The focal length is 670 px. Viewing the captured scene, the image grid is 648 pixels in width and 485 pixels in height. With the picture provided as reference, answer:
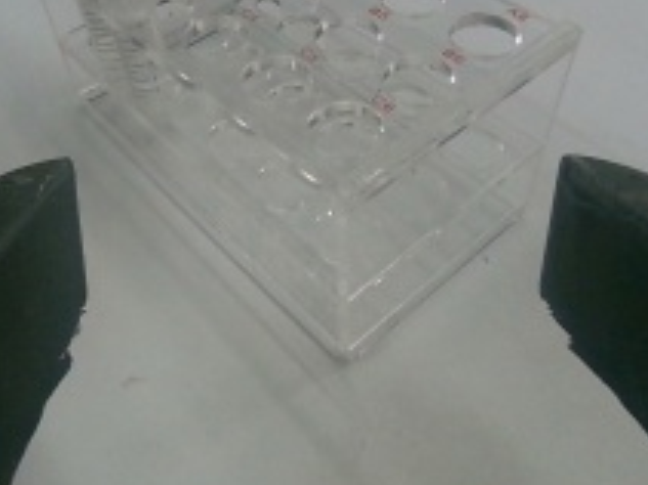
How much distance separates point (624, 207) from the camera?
8.6cm

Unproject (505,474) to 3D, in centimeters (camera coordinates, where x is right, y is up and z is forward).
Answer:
(4.5, -5.8, 17.5)

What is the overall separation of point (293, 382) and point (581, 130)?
5.48 inches

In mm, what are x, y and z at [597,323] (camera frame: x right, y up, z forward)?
(36, -11, 91)

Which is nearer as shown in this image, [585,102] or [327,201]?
[327,201]

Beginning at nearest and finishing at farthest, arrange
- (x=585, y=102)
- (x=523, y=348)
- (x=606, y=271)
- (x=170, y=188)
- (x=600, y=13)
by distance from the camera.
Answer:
(x=606, y=271), (x=523, y=348), (x=170, y=188), (x=585, y=102), (x=600, y=13)

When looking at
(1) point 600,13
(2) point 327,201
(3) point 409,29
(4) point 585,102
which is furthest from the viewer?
(1) point 600,13

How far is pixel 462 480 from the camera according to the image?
17.3 cm

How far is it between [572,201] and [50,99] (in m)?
0.227

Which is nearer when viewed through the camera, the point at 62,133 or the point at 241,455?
the point at 241,455

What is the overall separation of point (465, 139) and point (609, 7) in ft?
0.444

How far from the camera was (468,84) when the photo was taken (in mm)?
155

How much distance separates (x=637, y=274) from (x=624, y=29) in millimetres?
229

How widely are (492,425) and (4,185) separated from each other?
0.140m

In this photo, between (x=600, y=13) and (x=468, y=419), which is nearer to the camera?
(x=468, y=419)

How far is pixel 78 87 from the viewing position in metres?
0.261

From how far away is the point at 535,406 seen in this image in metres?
0.185

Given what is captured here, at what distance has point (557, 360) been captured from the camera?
0.632 ft

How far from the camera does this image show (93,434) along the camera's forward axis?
18.0 centimetres

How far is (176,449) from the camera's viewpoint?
178 mm

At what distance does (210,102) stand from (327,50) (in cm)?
3.2

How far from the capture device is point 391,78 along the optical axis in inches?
6.23

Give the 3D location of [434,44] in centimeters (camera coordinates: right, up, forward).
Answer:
(2.7, 4.9, 16.5)
